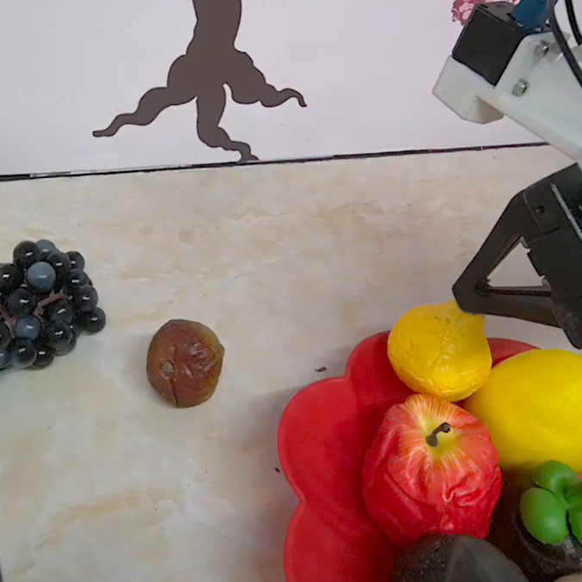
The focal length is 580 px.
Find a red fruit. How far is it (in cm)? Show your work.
Pixel: (433, 480)
Edges: (363, 476), (497, 460)
Size in pixels = sqrt((497 - 363)^2 + (476 - 460)^2) = 135 px
Real size: about 6.6 cm
Distance from the camera = focal length * real size / size in pixels = 580 * 6.6 / 135 = 28.4 cm
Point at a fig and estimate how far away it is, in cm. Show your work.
Pixel: (186, 352)
Edges: (147, 357), (220, 370)
Size in pixels = sqrt((220 - 147)^2 + (370 - 357)^2) = 74 px
Real size: about 4.6 cm
Distance from the camera = focal length * real size / size in pixels = 580 * 4.6 / 74 = 36.1 cm
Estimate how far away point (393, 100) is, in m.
0.724
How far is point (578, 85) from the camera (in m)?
0.254
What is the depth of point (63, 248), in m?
0.500
